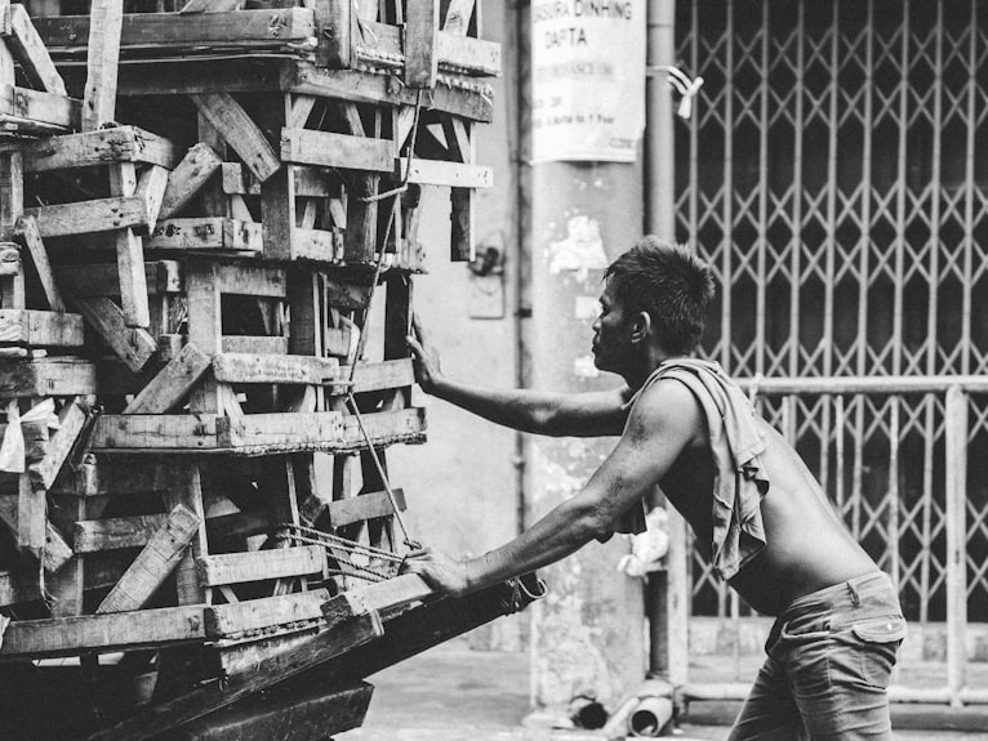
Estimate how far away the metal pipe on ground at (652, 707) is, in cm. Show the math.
Endpoints: (652, 678), (652, 737)
Actual span ≈ 22.2 cm
Span in pixels = 737 − 678 = 59 px
Focal length ≈ 3340 px
Depth = focal length × actual span ÷ span in pixels = 3340 × 22.2 ÷ 59 = 1256.7 cm
